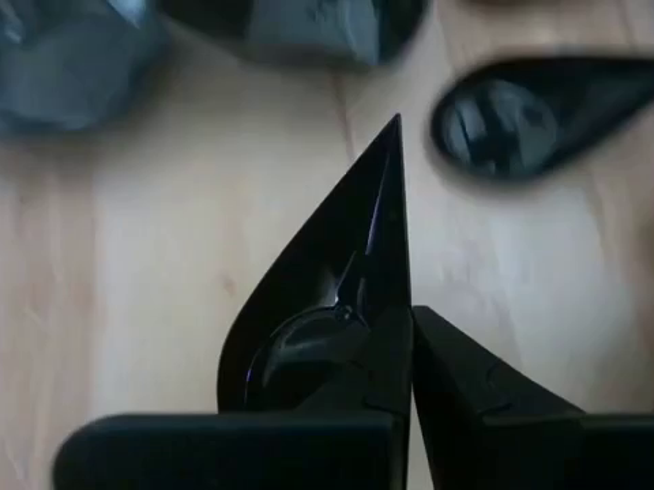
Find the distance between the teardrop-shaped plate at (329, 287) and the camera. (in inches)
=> ~4.9 inches
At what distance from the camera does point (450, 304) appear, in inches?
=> ~5.7 inches
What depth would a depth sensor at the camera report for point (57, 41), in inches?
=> ~6.8 inches
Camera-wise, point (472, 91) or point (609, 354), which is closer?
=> Point (609, 354)
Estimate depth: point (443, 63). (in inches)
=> ~6.7 inches
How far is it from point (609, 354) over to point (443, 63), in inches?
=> ~4.8 inches
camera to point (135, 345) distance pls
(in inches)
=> ~5.9 inches
